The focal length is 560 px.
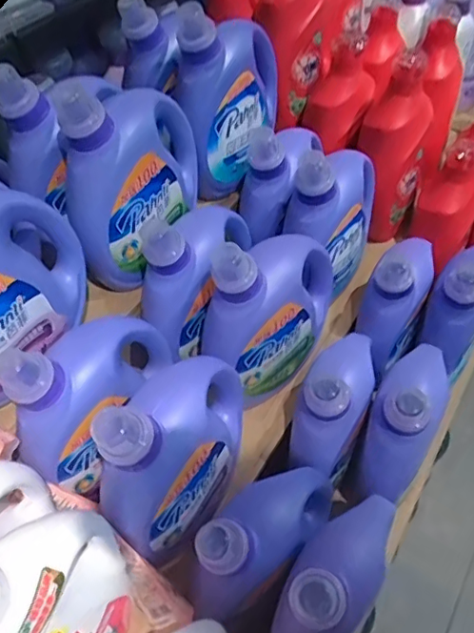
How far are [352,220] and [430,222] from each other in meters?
0.250

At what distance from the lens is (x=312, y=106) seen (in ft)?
3.574

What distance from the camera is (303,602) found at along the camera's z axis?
542 millimetres

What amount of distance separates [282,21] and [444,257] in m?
0.549

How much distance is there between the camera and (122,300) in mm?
839

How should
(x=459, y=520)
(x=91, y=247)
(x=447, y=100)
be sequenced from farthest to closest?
(x=459, y=520), (x=447, y=100), (x=91, y=247)

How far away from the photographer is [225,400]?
74.6cm

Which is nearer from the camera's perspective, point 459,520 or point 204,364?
point 204,364

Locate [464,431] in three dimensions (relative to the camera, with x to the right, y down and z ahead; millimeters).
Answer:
(683, 344, 1673)

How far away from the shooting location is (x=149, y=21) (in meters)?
0.863

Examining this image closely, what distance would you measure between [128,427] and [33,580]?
0.487 ft

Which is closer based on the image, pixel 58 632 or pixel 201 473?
pixel 58 632

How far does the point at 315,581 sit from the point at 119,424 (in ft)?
0.817

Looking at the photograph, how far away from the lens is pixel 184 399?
59.6cm

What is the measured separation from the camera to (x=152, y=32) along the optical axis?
0.879 metres

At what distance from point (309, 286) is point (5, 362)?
447mm

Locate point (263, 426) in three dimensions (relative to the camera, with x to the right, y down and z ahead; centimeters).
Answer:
(3.9, 16.3, 82.3)

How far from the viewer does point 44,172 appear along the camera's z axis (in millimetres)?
757

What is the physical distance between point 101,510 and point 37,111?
500mm

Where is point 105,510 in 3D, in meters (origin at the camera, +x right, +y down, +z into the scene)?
(-0.147, 0.216, 0.612)

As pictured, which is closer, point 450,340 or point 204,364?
point 204,364

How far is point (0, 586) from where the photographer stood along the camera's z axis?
1.401ft

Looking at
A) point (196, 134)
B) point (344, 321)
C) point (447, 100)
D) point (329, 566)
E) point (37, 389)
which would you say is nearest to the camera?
point (37, 389)
